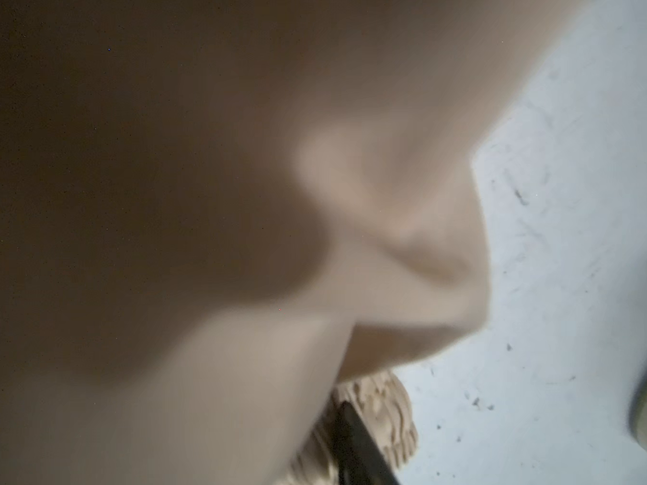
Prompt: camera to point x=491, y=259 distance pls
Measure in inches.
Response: 4.9 in

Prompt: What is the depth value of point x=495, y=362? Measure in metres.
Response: 0.143 m

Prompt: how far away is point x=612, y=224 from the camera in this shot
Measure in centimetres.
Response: 14.3 cm

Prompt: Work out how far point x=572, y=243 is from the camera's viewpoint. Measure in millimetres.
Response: 138 mm

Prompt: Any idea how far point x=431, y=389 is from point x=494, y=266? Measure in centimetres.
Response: 5.0 cm

